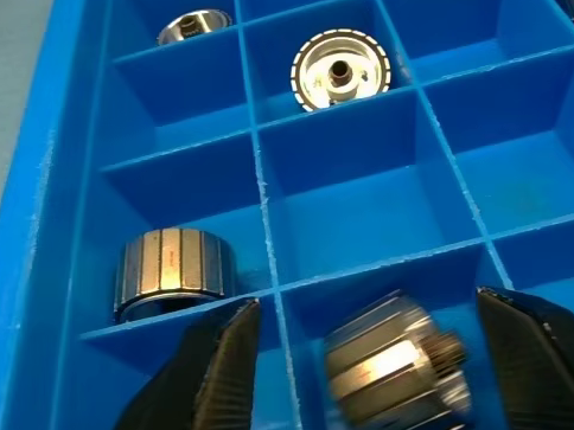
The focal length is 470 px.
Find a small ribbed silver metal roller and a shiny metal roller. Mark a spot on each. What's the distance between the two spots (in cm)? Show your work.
Small ribbed silver metal roller: pixel (174, 269), depth ≈ 12.7 cm
Shiny metal roller: pixel (393, 370), depth ≈ 10.7 cm
Difference in the image plane ≈ 6.1 cm
Depth difference = 12.7 − 10.7 = 2.0 cm
Distance = √(difference in the image plane² + depth difference²) = √(6.1² + 2.0²) = 6.4 cm
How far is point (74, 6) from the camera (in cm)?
17.5
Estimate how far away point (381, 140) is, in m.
0.163
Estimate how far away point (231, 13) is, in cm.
21.6
